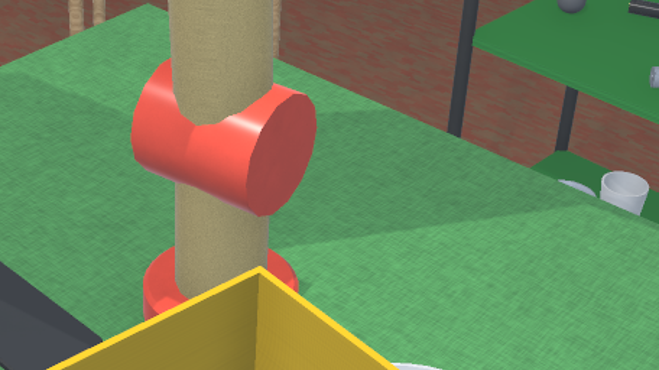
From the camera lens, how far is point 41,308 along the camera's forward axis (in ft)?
3.397

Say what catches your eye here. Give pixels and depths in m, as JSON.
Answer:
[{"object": "phone", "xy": [9, 318], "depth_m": 1.022}]

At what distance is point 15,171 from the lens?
3.989ft

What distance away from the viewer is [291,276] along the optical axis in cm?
105.1

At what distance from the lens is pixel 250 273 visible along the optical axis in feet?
2.455

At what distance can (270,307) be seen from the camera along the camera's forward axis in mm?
753

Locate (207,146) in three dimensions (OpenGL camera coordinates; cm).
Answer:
(-8.8, 2.8, -91.6)

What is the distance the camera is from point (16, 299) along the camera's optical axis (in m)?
1.042

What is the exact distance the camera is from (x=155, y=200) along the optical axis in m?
1.191

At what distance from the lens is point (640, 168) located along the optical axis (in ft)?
8.772
